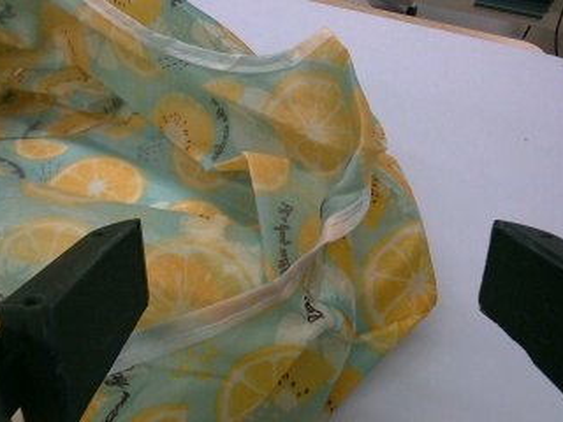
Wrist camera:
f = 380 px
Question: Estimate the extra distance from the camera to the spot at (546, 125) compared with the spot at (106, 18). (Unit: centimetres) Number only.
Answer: 11.0

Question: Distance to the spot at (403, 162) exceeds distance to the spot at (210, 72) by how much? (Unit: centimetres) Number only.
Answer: 7.8

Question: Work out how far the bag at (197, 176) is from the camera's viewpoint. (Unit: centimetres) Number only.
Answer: 21.2

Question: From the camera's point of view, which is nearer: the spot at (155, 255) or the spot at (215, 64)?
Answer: spot at (155, 255)

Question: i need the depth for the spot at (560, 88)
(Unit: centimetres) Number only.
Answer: 33.3

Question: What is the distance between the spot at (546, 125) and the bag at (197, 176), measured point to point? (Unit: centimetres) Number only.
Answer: 26.6

